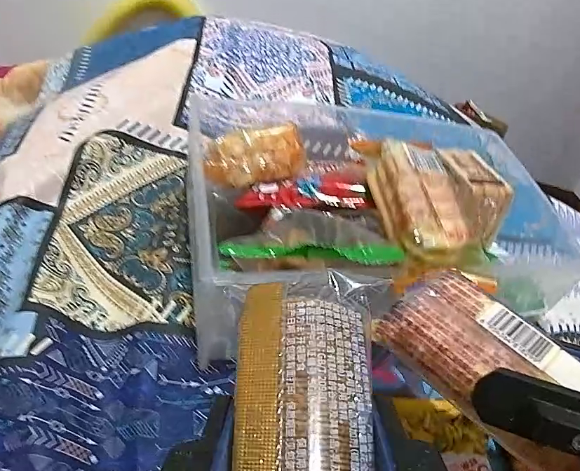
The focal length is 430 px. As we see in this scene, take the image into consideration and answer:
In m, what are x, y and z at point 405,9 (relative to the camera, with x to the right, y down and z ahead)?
(0.369, -0.764, 1.258)

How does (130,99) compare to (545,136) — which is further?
(545,136)

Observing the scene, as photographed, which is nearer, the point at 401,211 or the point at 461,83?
the point at 401,211

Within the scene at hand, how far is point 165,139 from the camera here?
13.96 inches

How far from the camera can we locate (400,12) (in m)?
1.26

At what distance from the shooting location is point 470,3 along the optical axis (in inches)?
49.33

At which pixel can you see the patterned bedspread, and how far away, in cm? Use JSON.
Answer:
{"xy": [45, 406], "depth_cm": 16.7}

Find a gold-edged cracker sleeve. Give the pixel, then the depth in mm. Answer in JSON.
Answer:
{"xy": [301, 462], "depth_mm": 89}

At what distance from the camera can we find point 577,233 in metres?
0.43

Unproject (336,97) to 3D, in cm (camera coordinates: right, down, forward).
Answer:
(5.1, -15.9, 47.4)

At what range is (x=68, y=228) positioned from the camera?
0.28 metres

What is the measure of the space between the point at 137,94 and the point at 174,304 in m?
0.25

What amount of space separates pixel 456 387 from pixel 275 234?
104 mm

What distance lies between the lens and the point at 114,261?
0.27 m

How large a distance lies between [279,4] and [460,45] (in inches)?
25.94

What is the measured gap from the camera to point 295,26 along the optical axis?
1261 mm

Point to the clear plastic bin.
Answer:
(210, 294)

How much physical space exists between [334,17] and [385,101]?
3.053 ft

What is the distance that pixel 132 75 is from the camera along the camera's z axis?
0.42m

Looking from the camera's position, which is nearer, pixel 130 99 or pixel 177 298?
pixel 177 298
